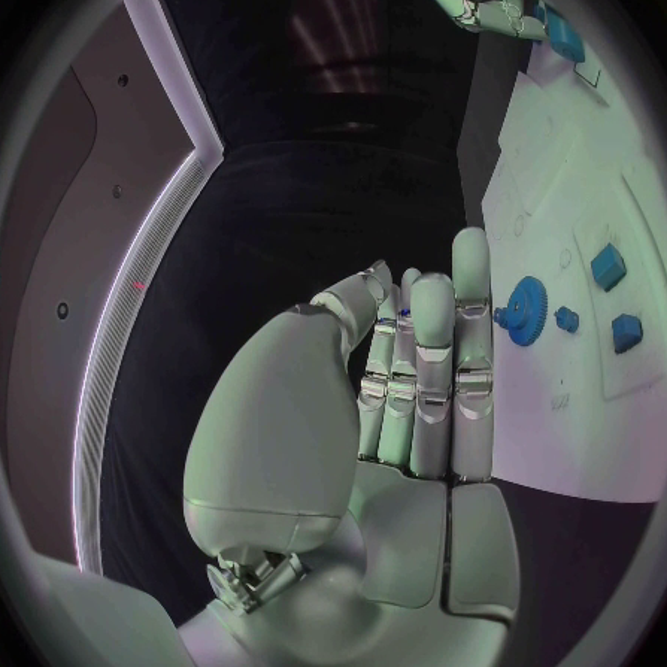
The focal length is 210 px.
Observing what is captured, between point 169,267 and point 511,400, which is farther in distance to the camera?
point 169,267

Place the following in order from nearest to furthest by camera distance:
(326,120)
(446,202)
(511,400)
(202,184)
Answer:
1. (511,400)
2. (446,202)
3. (326,120)
4. (202,184)

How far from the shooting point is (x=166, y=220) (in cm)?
99.5

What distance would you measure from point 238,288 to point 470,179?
0.83 metres

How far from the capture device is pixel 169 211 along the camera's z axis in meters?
1.01

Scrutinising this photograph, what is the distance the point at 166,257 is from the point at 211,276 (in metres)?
0.56

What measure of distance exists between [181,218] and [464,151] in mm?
1564

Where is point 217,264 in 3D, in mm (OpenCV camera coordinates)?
(-549, -262, 847)

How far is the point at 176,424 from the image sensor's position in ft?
2.27

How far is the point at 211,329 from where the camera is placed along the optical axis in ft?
2.48

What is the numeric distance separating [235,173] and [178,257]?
0.55m

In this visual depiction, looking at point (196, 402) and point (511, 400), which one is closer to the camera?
point (511, 400)

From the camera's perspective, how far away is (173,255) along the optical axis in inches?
38.81

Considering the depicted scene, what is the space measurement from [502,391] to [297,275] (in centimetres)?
66.9

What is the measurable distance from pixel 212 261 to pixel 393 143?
1.00 m

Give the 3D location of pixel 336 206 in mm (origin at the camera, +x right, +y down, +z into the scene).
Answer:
(10, -417, 771)

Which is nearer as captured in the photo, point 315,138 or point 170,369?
point 170,369

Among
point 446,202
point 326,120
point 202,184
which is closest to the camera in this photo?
point 446,202

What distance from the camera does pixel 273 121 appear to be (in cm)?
97.3

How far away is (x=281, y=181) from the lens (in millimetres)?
906

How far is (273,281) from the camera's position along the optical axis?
29.15 inches

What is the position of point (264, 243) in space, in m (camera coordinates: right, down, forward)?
(-0.292, -0.306, 0.803)

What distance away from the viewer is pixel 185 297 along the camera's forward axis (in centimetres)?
84.8
